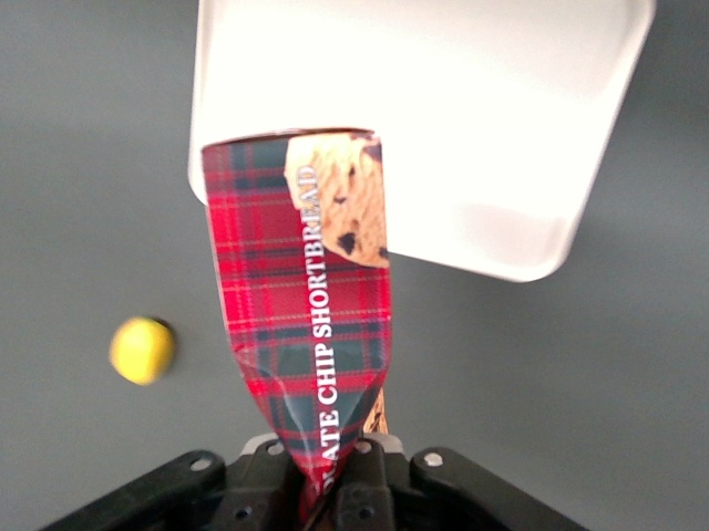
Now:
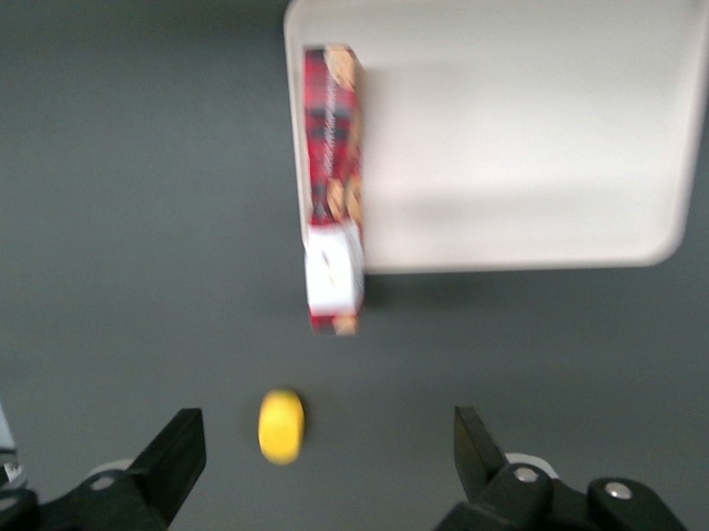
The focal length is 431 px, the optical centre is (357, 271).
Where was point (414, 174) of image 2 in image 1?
[294, 115]
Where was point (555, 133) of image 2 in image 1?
[436, 116]
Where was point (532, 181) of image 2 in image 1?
[403, 158]
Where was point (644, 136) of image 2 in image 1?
[519, 147]
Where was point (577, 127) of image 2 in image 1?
[458, 118]
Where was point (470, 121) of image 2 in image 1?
[358, 77]
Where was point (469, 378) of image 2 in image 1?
hidden
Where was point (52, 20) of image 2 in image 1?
out of view
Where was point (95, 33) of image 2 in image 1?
out of view
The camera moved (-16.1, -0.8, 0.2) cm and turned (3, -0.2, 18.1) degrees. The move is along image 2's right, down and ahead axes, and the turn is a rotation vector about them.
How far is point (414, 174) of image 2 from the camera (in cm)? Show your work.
Same point in image 1: (294, 115)
Lens distortion: small
Corrected for the turn = (294, 115) rotated by (-3, 0.2, -18.1) degrees = (255, 166)
Shift in x = 255 - 414 = -159 px
Pixels from centre = 255 - 357 = -102 px
Depth = (focal length * move right - pixels from centre * move ahead) / shift = (431 * (-16.1) - (-102) * 0.2) / (-159) = (-6939.1 - (-20.4)) / (-159) = -6918.7 / (-159) = 43.5 cm
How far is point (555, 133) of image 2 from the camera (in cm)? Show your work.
Same point in image 1: (436, 116)
Lens distortion: small
Corrected for the turn = (436, 116) rotated by (-3, 0.2, -18.1) degrees = (388, 124)
Shift in x = 388 - 555 = -167 px
Pixels from centre = 388 - 357 = 31 px
Depth = (focal length * move right - pixels from centre * move ahead) / shift = (431 * (-16.1) - 31 * 0.2) / (-167) = (-6939.1 - 6.2) / (-167) = -6945.3 / (-167) = 41.6 cm
